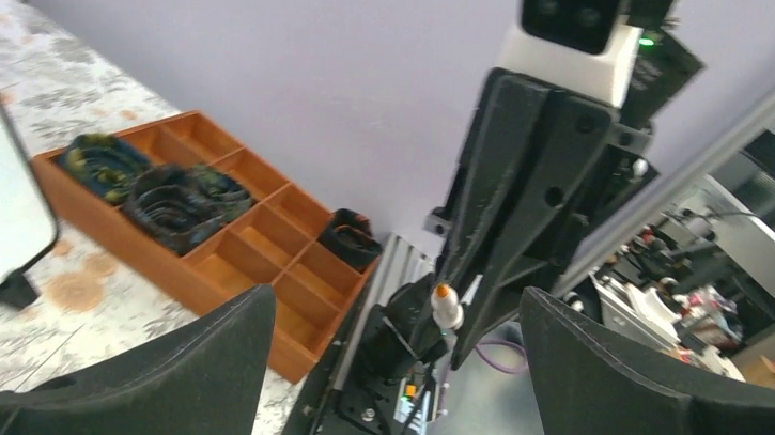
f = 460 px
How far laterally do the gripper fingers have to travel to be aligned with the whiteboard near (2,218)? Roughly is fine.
Just about 13 in to the left.

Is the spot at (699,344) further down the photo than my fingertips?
Yes.

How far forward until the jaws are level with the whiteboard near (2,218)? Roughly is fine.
About 6 in.

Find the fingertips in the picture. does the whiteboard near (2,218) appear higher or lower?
In the picture, the whiteboard near (2,218) appears higher than the fingertips.

